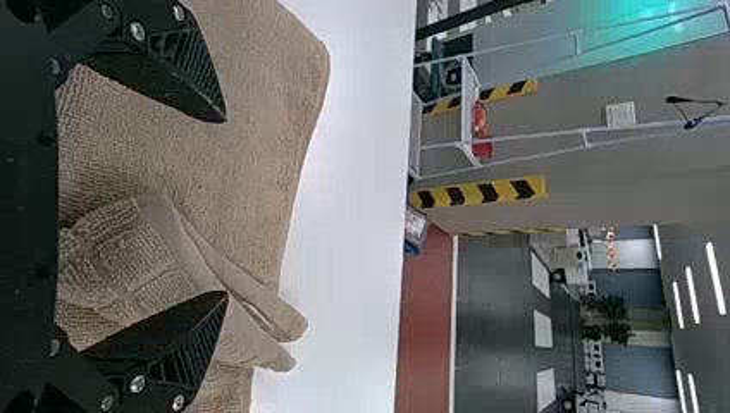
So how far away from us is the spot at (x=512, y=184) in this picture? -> 203cm.
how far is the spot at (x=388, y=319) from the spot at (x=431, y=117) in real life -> Roughly 214cm.
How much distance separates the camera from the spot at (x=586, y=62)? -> About 201cm from the camera.
